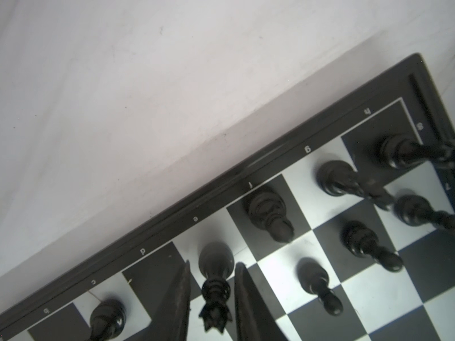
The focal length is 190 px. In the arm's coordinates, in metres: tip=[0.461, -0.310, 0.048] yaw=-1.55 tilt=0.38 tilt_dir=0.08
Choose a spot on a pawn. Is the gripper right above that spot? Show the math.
Pawn: pixel (361, 240)
Where the gripper would land: (211, 276)
Error right in the picture: about 0.078 m
Error up in the picture: about 0.012 m
Picture right, in the arm's axes = (cos(yaw), sin(yaw)) = (cos(-1.55), sin(-1.55)) = (0.021, -1.000)
Picture up, in the arm's axes = (-sin(yaw), cos(yaw)) = (1.000, 0.021)
Move = error right * picture right + error up * picture up = 0.078 * (0.021, -1.000) + 0.012 * (1.000, 0.021) = (0.014, -0.078) m
Target = tip + move = (0.461, -0.310) + (0.014, -0.078) = (0.475, -0.388) m
Length of the move = sqrt(0.014^2 + (-0.078)^2) = 0.079 m
Lined up (within 0.02 m)? 0.079 >= 0.02, so no
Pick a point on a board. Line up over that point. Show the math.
Board: pixel (429, 302)
Where the gripper would land: (211, 276)
Error right in the picture: about 0.126 m
Error up in the picture: about -0.026 m
Picture right, in the arm's axes = (cos(yaw), sin(yaw)) = (cos(-1.55), sin(-1.55)) = (0.021, -1.000)
Picture up, in the arm's axes = (-sin(yaw), cos(yaw)) = (1.000, 0.021)
Move = error right * picture right + error up * picture up = 0.126 * (0.021, -1.000) + (-0.026) * (1.000, 0.021) = (-0.023, -0.127) m
Target = tip + move = (0.461, -0.310) + (-0.023, -0.127) = (0.438, -0.437) m
Length of the move = sqrt((-0.023)^2 + (-0.127)^2) = 0.129 m
Lined up before the move (within 0.02 m)? 0.129 >= 0.02, so no
